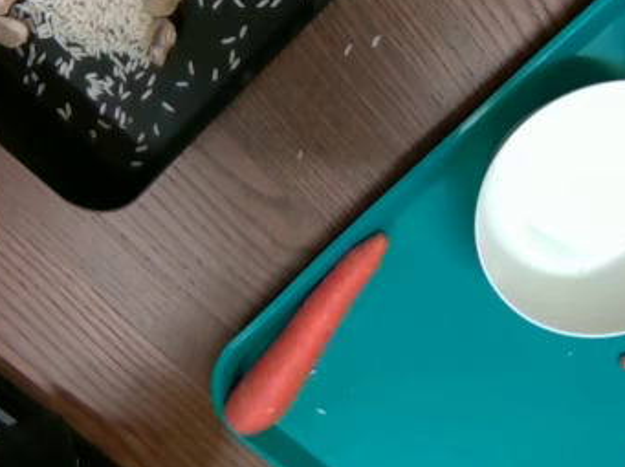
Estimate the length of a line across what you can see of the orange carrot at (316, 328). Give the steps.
Actual size ~ 13.2 cm
Edge pixels: (236, 430), (387, 241)
Size in pixels = sqrt((387 - 236)**2 + (430 - 241)**2) = 242 px
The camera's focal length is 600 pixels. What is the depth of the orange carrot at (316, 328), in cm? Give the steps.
Distance from the camera = focal length * actual size / size in pixels = 600 * 13.2 / 242 = 32.7 cm
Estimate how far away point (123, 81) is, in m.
0.285
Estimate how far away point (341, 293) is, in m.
0.307
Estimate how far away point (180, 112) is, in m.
0.292
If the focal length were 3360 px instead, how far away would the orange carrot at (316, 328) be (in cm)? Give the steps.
Distance from the camera = focal length * actual size / size in pixels = 3360 * 13.2 / 242 = 183.3 cm
